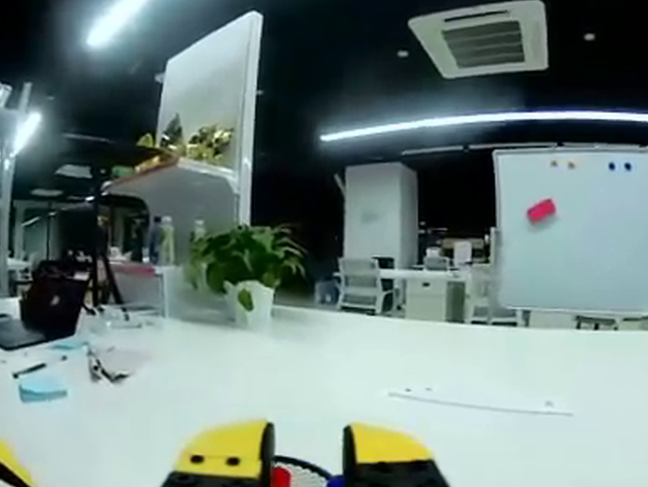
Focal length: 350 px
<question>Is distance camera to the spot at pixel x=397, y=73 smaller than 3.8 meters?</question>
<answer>Yes.</answer>
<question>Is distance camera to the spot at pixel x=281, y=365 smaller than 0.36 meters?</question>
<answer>No.</answer>
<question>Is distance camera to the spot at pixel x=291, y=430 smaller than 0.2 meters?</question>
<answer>No.</answer>
